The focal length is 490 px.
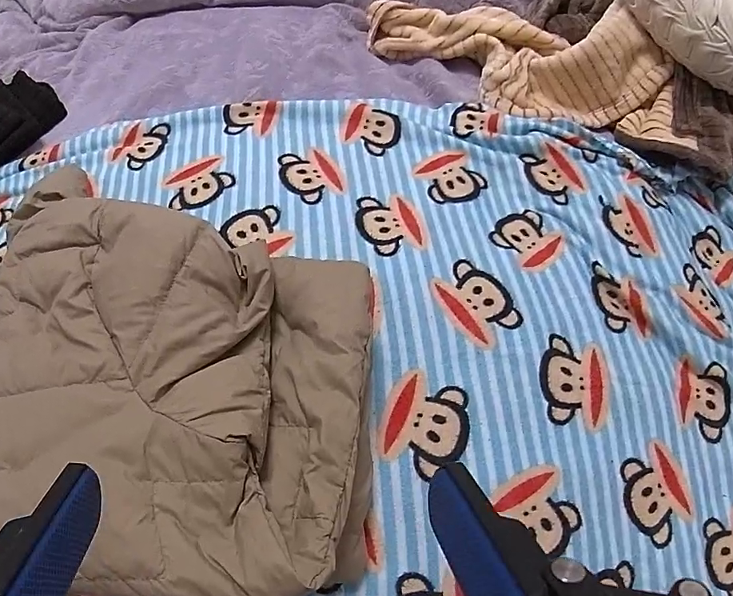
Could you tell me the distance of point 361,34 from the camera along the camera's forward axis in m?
0.752

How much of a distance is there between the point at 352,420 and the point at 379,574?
121 mm

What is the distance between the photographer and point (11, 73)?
66.5cm

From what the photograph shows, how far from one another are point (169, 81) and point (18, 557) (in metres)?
0.726

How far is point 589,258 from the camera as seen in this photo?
47.5cm

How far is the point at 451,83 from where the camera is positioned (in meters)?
0.645

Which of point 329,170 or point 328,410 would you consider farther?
point 329,170

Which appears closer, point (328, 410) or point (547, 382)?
point (328, 410)

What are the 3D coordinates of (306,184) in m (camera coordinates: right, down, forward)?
(-0.062, -0.124, 0.527)

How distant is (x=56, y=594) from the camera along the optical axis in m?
0.072

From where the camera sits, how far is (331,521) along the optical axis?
0.250 m

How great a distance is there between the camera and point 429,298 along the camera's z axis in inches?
17.64

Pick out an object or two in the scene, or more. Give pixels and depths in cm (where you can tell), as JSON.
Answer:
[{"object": "round cream cushion", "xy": [715, 10]}, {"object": "striped yellow garment", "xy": [555, 66], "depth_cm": 59.5}]

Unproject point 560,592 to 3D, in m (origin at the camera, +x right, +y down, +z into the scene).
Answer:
(0.038, 0.051, 0.073)

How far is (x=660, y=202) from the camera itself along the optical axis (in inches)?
19.99

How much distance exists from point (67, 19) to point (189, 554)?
1.008 m

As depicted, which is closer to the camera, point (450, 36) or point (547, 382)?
point (547, 382)

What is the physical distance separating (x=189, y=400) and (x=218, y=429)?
2.7 cm
